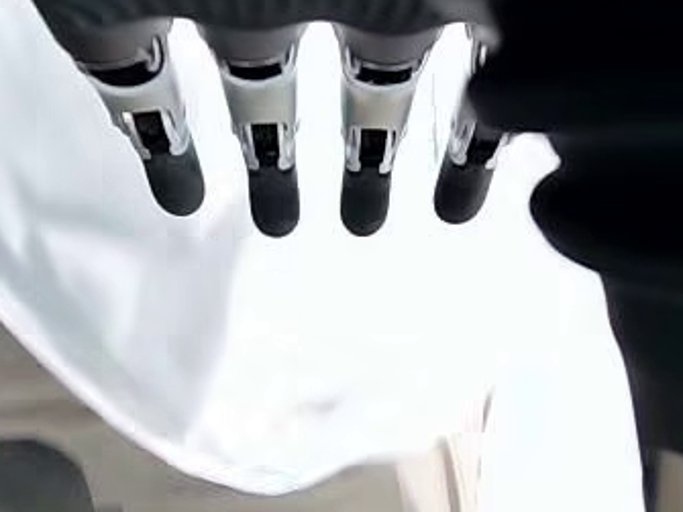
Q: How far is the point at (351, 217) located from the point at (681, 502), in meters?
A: approx. 0.128 meters
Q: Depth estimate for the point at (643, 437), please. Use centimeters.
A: approx. 8.0 centimeters
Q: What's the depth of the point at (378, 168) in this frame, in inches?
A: approx. 6.7 inches
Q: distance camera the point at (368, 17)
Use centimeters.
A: approx. 8.2 centimeters
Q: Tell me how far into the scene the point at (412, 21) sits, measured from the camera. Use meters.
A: approx. 0.081 meters
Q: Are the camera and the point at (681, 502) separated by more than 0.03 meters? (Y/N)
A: Y
